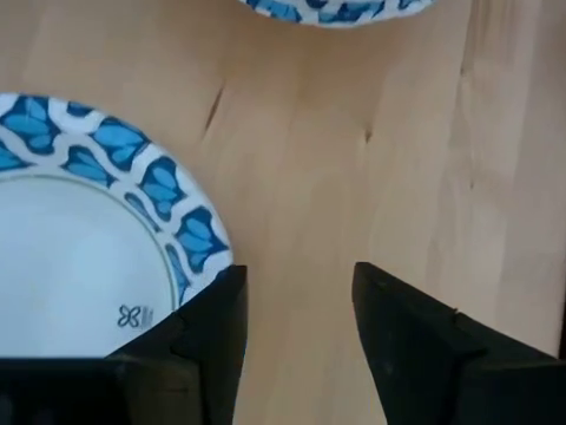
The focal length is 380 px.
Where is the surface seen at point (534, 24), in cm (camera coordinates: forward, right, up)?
(25.3, 16.0, 12.0)

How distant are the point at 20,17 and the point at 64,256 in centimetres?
12.3

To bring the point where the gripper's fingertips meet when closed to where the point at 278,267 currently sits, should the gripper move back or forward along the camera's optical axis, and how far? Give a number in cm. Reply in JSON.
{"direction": "forward", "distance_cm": 8.8}

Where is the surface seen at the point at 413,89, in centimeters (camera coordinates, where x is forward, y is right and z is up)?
(22.8, 7.6, 7.2)

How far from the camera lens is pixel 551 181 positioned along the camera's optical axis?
0.797ft

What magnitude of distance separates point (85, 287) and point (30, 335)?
0.100 feet

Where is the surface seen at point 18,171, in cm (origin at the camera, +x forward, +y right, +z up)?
(16.0, -11.7, 1.8)

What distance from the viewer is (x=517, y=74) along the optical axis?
0.805 ft

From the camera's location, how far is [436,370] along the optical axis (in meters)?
0.066

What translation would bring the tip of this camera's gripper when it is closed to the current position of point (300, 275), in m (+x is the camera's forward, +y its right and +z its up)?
(0.091, 0.006, -0.013)

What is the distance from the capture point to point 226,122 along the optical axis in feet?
0.657

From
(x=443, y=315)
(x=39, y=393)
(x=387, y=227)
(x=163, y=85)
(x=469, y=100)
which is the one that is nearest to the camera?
(x=39, y=393)

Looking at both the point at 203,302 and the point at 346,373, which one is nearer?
the point at 203,302

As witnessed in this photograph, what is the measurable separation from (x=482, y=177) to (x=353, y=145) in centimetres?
8.2

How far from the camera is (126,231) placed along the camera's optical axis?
0.174 meters

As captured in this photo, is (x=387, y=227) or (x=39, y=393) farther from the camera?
(x=387, y=227)

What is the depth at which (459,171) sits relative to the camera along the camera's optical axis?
0.229 meters

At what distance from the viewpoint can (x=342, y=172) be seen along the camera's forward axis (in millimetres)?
212

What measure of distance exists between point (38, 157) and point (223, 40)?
0.111 meters

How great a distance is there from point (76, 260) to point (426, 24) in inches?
9.26

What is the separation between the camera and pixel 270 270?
197 millimetres

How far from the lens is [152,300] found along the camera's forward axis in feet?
0.565

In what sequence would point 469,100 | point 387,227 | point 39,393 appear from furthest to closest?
1. point 469,100
2. point 387,227
3. point 39,393

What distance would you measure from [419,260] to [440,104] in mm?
93

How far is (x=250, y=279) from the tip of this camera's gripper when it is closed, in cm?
8.8

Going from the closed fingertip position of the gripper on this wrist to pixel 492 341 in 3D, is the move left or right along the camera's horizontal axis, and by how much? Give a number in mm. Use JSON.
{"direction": "right", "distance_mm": 32}
